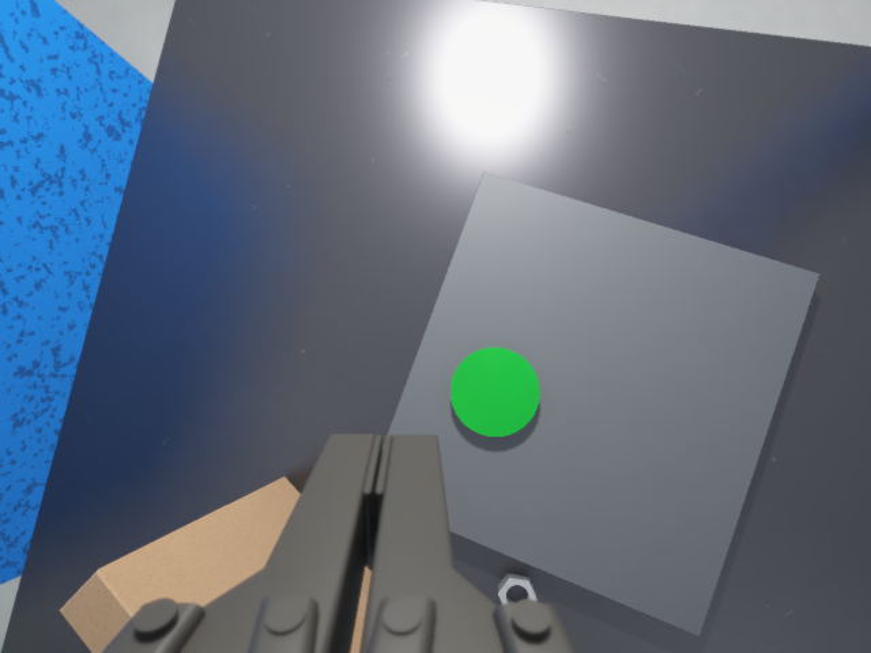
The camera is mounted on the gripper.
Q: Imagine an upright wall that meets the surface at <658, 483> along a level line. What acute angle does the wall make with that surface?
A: 90°
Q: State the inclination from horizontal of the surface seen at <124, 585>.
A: 90°
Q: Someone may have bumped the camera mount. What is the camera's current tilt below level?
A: 81°
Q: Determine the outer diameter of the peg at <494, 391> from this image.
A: 51 mm
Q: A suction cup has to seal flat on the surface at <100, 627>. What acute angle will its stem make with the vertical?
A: 0°
